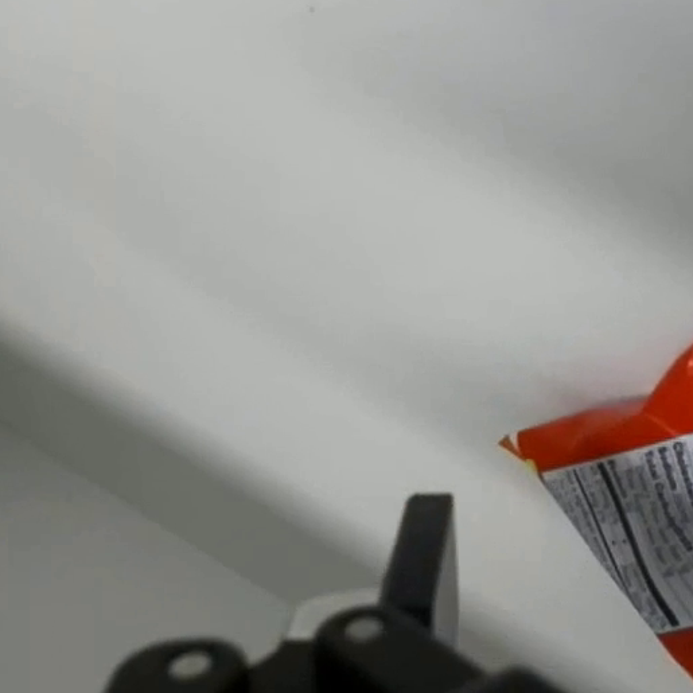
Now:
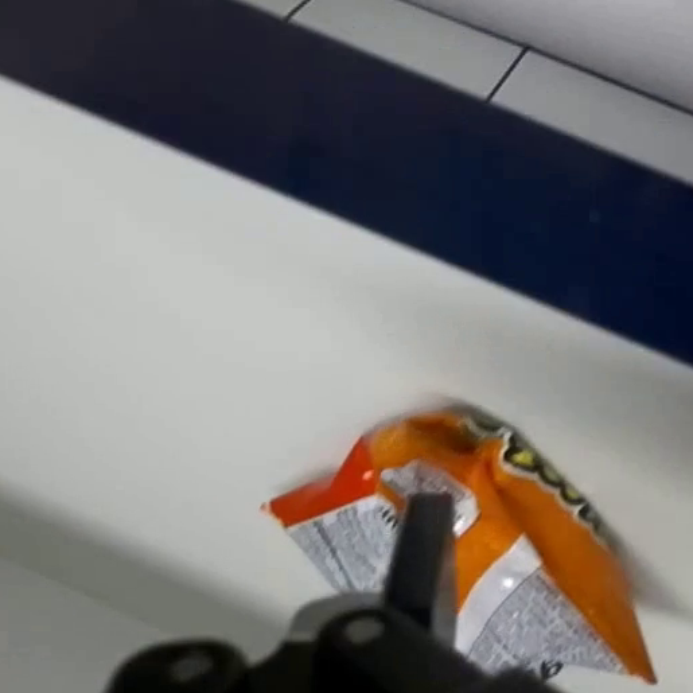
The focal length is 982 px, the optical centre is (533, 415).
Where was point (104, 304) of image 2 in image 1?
[333, 116]
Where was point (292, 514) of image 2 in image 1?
[554, 454]
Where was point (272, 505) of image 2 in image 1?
[520, 439]
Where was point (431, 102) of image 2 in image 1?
out of view
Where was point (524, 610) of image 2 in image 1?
out of view
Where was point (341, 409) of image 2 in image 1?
[669, 297]
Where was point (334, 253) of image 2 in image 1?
out of view
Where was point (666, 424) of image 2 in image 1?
out of view
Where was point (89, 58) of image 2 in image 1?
out of view
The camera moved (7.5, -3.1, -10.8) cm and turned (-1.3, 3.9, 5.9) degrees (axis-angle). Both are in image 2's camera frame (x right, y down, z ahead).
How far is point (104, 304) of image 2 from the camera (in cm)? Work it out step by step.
Same point in image 1: (333, 116)
Lens distortion: small
With the camera's turn undone = (333, 116) rotated by (1.3, -3.9, -5.9) degrees = (229, 112)
Shift in y = 112 − 304 = -192 px
Pixels from centre = 112 − 415 = -303 px
Depth = (focal length × move down − pixels from centre × move ahead) / shift = (982 × (-3.1) − (-303) × (-10.8)) / (-192) = (-3044.2 − 3272.4) / (-192) = -6316.6 / (-192) = 32.9 cm
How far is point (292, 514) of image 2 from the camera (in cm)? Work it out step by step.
Same point in image 1: (554, 454)
Lens distortion: small
With the camera's turn undone = (554, 454) rotated by (1.3, -3.9, -5.9) degrees = (490, 433)
Shift in x = 490 − 292 = 198 px
Pixels from centre = 490 − 533 = -43 px
Depth = (focal length × move right − pixels from centre × move ahead) / shift = (982 × 7.5 − (-43) × (-10.8)) / 198 = (7365 − 464.4) / 198 = 6900.6 / 198 = 34.9 cm
